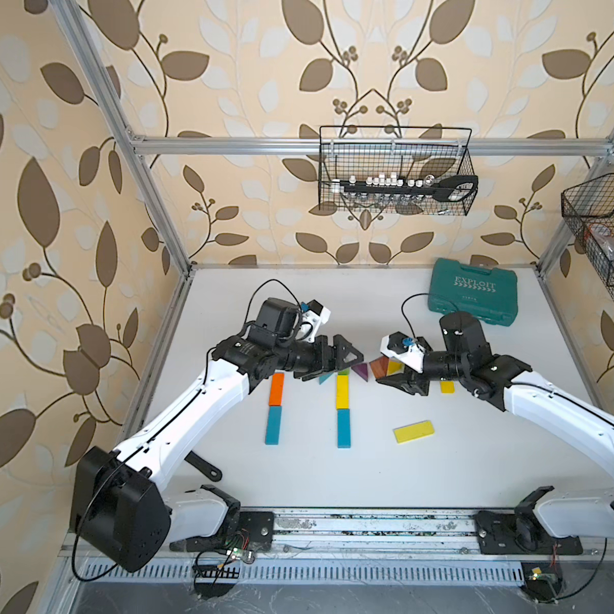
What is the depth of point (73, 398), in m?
0.77
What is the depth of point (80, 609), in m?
0.69
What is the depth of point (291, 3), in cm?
73.6
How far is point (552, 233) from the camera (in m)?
1.16
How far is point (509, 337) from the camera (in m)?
1.07
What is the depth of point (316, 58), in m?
0.80
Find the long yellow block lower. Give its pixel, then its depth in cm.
(415, 431), 89.1 cm
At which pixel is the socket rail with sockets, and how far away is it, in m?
(386, 187), 0.836 m
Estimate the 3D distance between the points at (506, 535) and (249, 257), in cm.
100.9
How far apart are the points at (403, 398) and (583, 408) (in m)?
0.32
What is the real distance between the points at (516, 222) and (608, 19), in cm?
50.2
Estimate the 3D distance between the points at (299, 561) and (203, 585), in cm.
18.0
